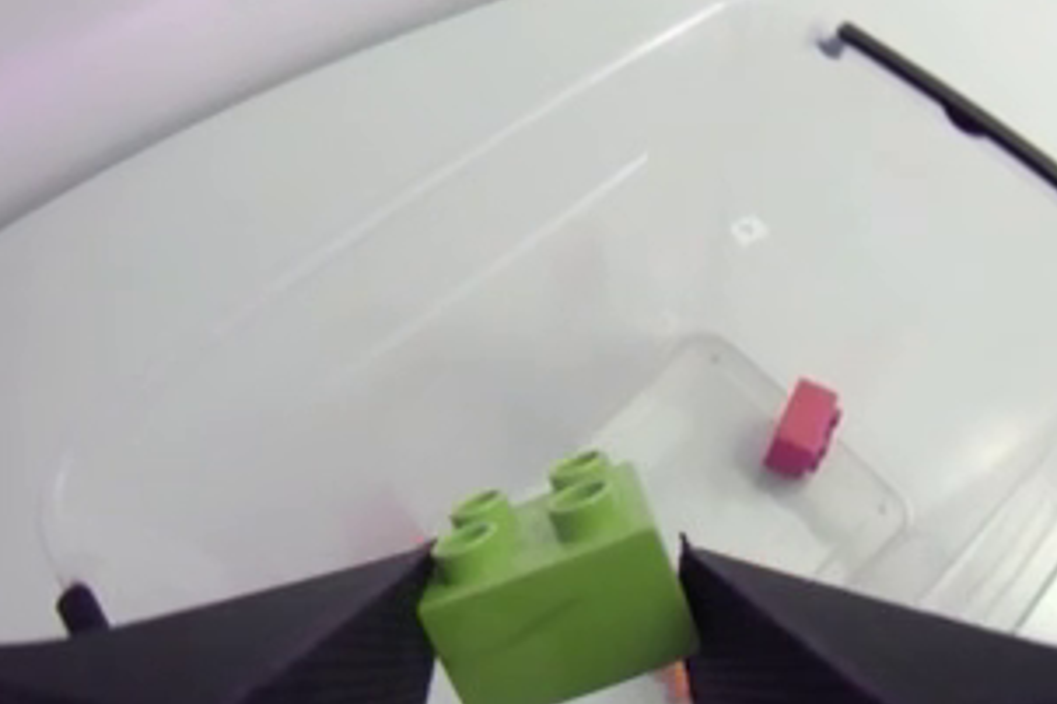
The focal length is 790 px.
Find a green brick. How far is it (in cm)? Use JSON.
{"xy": [558, 614], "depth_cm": 9.3}
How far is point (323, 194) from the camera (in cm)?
45.0
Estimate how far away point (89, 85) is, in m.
0.438
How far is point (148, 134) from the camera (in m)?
0.492
